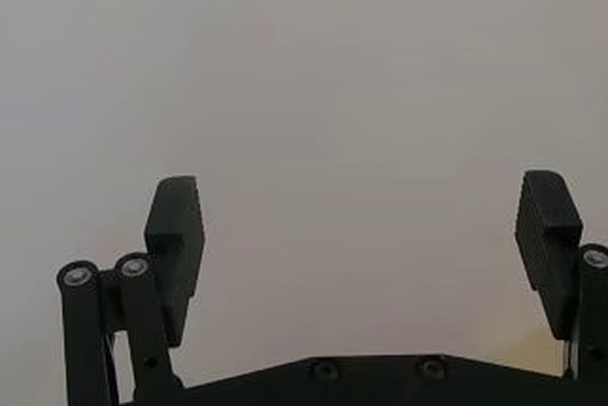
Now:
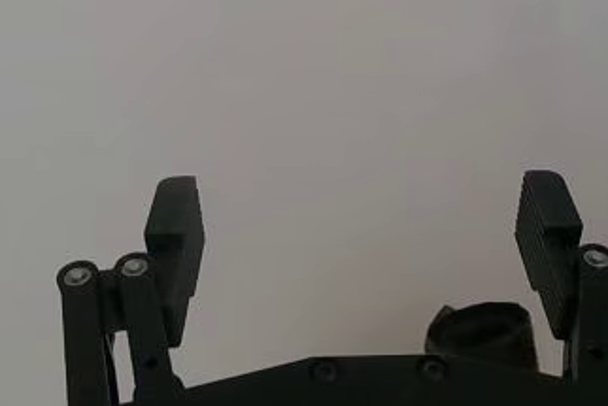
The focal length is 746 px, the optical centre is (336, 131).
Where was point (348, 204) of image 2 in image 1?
out of view
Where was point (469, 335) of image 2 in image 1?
out of view
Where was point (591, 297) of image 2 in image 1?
on the gripper
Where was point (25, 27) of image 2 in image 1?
out of view
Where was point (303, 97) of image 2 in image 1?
out of view
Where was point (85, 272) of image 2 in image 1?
on the gripper
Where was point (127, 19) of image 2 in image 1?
out of view
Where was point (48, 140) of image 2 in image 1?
out of view
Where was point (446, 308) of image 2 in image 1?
out of view
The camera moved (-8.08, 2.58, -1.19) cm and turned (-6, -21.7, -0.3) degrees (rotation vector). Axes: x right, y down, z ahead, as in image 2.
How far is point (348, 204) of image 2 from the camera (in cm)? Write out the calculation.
Same point in image 1: out of view, so can't triangulate
Depth ~ 37.3 cm
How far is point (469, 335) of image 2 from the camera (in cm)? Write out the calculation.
Same point in image 1: out of view, so can't triangulate
Depth ~ 34.5 cm
